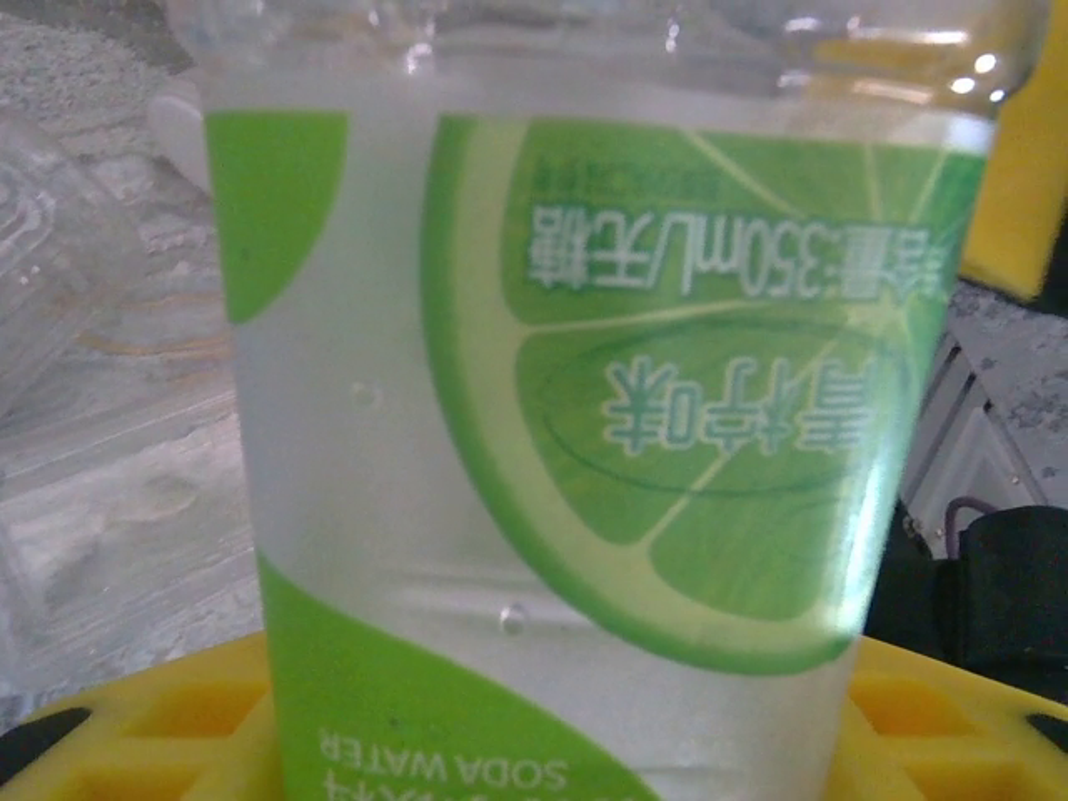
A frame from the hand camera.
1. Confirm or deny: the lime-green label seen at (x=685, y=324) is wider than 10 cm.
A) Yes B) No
B
